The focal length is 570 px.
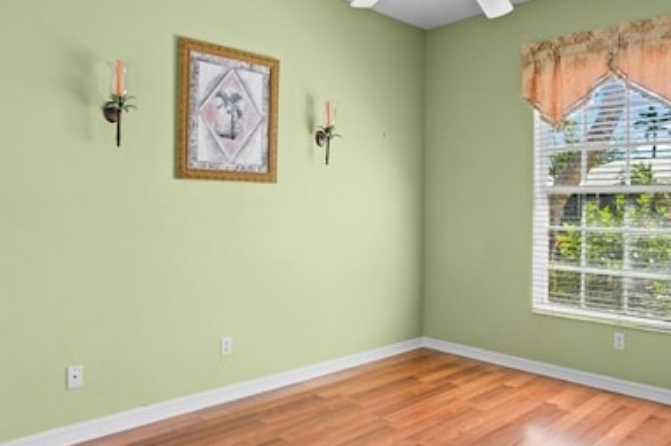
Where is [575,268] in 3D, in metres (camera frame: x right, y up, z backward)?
(1.67, -0.32, -3.76)

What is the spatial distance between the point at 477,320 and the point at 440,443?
65.2 inches

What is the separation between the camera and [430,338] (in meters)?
4.74

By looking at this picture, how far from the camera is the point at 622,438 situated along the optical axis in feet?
9.21

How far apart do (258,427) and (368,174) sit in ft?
6.57

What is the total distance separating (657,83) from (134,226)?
3137 millimetres

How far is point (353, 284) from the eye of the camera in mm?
4264

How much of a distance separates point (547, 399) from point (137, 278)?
2496 mm

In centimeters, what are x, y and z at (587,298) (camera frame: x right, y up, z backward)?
(173, -52, -371)

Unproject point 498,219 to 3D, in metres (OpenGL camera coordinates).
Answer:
(1.24, 0.03, -4.18)

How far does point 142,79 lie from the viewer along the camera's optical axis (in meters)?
3.21

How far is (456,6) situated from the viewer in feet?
13.5

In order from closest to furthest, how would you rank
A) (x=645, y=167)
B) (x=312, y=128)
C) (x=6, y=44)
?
(x=6, y=44), (x=645, y=167), (x=312, y=128)

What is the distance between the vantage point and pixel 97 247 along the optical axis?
3100 millimetres

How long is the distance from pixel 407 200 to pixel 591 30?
1.88m

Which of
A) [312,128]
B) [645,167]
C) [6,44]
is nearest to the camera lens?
[6,44]

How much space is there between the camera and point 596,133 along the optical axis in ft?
11.8

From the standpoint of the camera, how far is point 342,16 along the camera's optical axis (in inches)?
162

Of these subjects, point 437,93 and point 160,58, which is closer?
point 160,58

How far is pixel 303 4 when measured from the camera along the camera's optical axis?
3.89m

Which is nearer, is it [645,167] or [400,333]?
[645,167]

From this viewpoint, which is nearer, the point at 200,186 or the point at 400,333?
the point at 200,186

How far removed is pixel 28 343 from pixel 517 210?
3079mm
